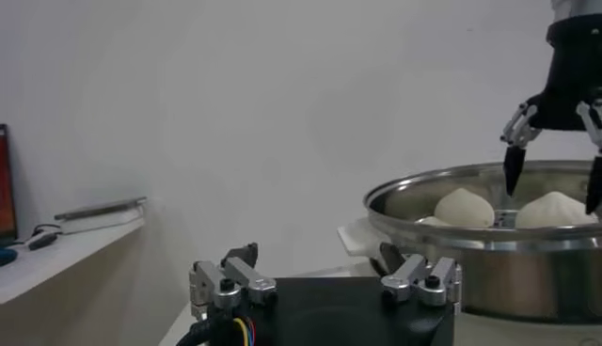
Input: What depth does the camera see the surface at [368, 228] at?
Output: 33.8 centimetres
Input: The surface at [55, 97] is how far from the surface at [344, 174]?
Output: 62.2 centimetres
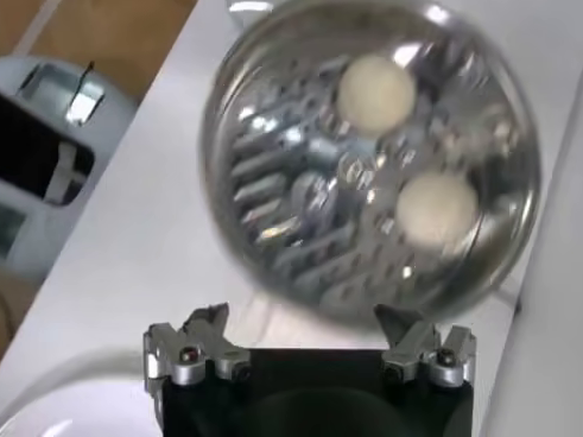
Input: What depth does the camera see the surface at [175, 134] at?
Output: 52.9 centimetres
Input: The surface at [101, 387] is how far from the surface at [562, 26]?
Output: 86.5 centimetres
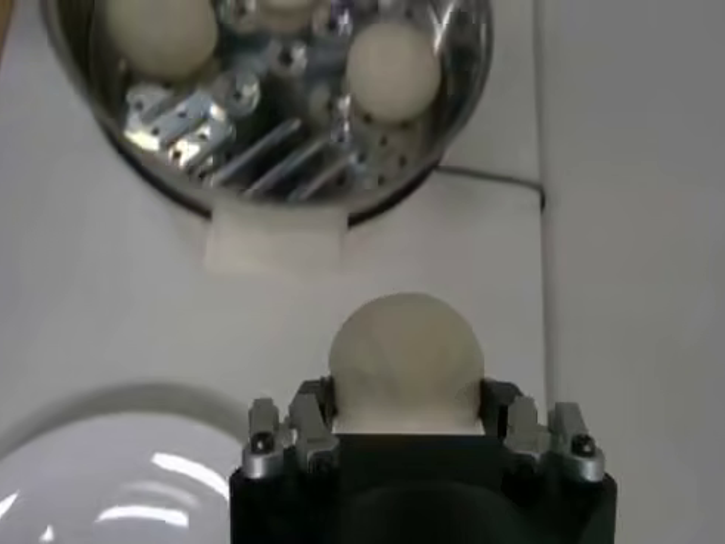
Input: What depth does the camera see the surface at [377, 142] at?
Output: 38.7 centimetres
Input: The surface at [363, 161] is how far from the surface at [384, 135]?
Output: 2.9 centimetres
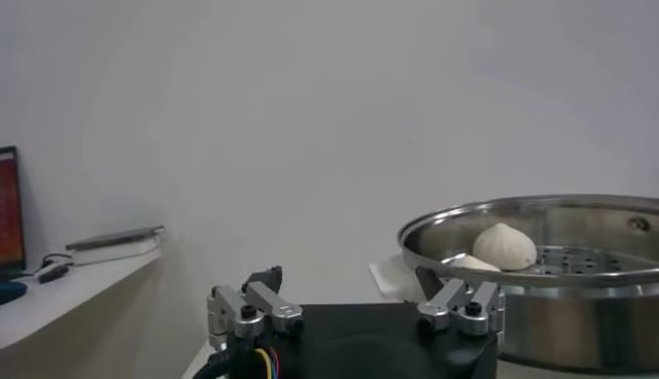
Input: What depth does the camera see the surface at [94, 163] at?
Output: 65.6 centimetres
Input: The surface at [151, 165] is how far from the surface at [168, 107]?
Output: 11.7 centimetres
